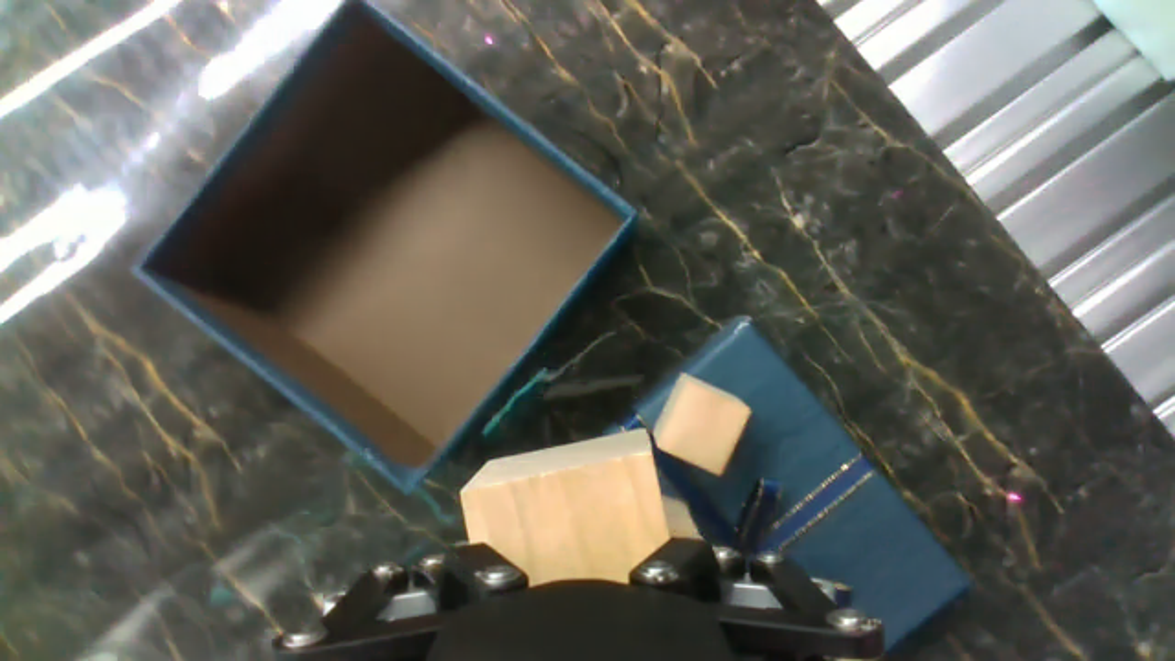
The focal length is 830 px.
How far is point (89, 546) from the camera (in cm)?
40.4
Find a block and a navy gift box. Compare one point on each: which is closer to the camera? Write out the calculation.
Block: pixel (704, 419), depth ≈ 33.0 cm
Navy gift box: pixel (393, 235), depth ≈ 39.4 cm
Comparison: 33.0 < 39.4
Closer: block
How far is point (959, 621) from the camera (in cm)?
39.0
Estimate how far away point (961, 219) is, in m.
0.387
